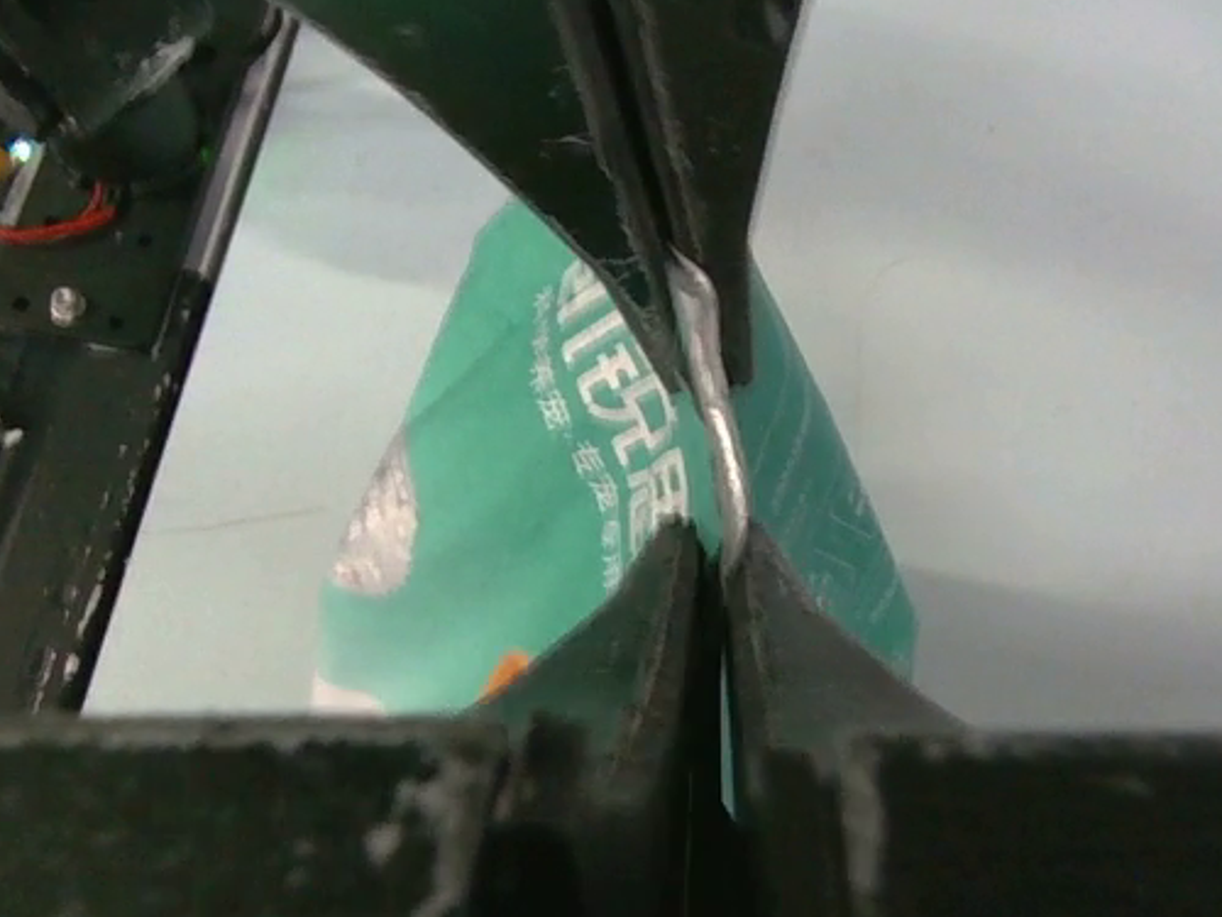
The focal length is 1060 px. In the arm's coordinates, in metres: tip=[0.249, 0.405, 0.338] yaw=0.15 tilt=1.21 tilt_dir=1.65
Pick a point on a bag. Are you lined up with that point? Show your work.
Bag: pixel (499, 482)
Going straight down, the gripper lands at: (572, 684)
Offset right in the image: about -0.031 m
Offset up in the image: about 0.024 m
Image right, in the arm's axes = (cos(yaw), sin(yaw)) = (cos(0.15), sin(0.15)) = (0.989, 0.149)
Image up, in the arm's axes = (-sin(yaw), cos(yaw)) = (-0.149, 0.989)
Move = offset right * image right + offset up * image up = -0.031 * (0.989, 0.149) + 0.024 * (-0.149, 0.989) = (-0.034, 0.019) m
New position = tip + move = (0.249, 0.405) + (-0.034, 0.019) = (0.215, 0.424) m
Distance to move = sqrt((-0.034)^2 + 0.019^2) = 0.039 m
Lined up (within 0.02 m)? 0.039 >= 0.02, so no
